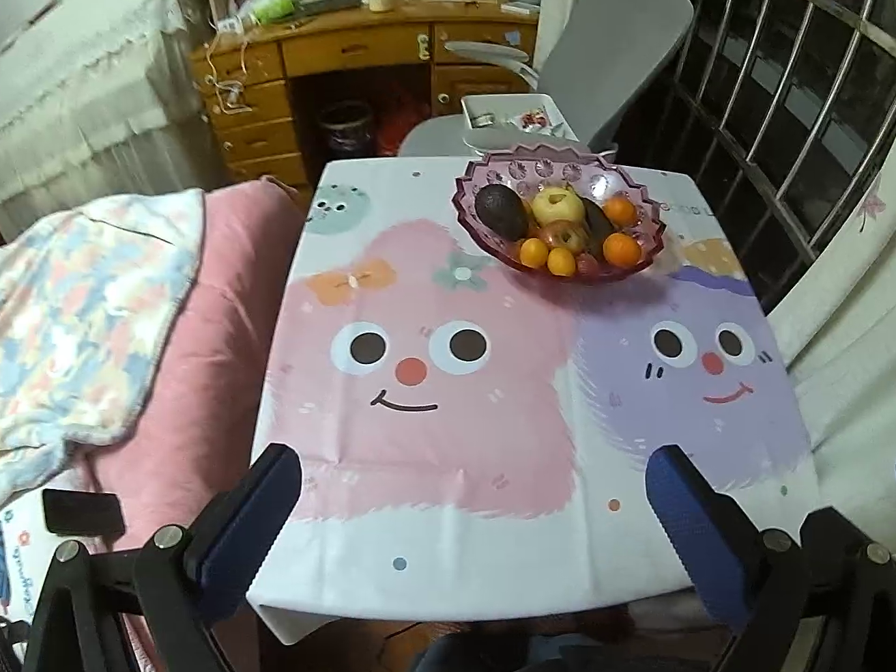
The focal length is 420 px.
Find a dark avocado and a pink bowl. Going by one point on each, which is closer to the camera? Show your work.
Dark avocado: at (499, 207), depth ≈ 48.5 cm
Pink bowl: at (537, 168), depth ≈ 58.7 cm
Compare the depths: 48.5 < 58.7
Answer: dark avocado
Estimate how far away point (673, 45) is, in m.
0.536
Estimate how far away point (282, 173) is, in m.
1.445
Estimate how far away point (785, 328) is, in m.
0.458
